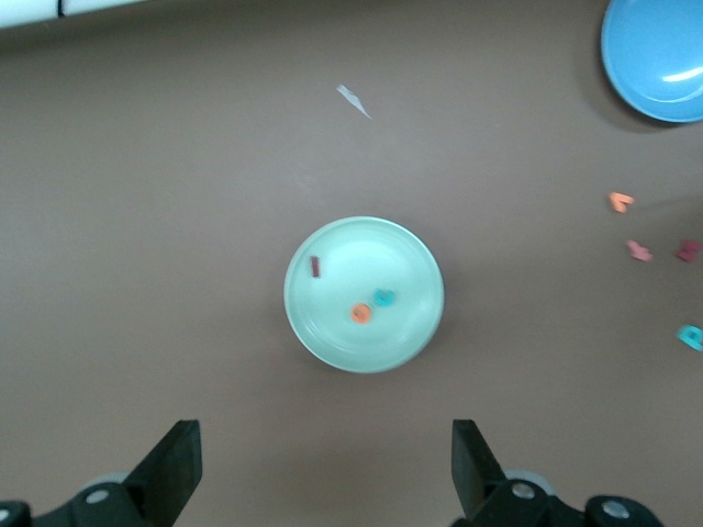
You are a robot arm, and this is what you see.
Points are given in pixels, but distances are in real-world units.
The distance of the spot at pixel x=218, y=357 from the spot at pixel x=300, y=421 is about 141 mm.
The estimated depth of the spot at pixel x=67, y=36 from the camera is 522 mm.
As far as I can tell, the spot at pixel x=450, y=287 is 558 mm from the camera.
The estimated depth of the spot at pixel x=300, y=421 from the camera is 579 mm.
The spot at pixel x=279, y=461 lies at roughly 585 mm from the camera.
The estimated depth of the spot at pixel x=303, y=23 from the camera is 519 mm.
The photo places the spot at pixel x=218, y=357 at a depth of 569 mm.
